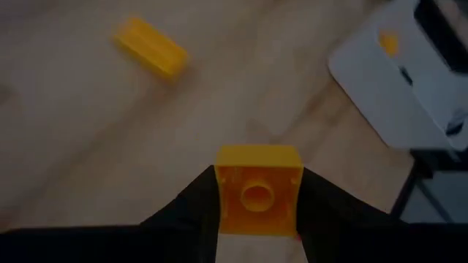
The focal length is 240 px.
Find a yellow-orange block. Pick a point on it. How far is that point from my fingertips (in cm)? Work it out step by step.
Where the fingertips would meet: pixel (257, 175), depth ≈ 11.0 cm
Yellow-orange block: pixel (259, 170), depth ≈ 8.3 cm
Forward = object depth - fingertip depth = 8.3 - 11.0 = -2.7 cm
Right of the fingertips ≈ -0.2 cm
Down from the fingertips ≈ -0.6 cm
Straight-line distance = √(forward² + right² + down²) = √((-2.7)² + (-0.2)² + (-0.6)²) = 2.8 cm
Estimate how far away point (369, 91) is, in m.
0.31
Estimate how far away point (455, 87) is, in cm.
34.6
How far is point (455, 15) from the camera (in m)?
0.46
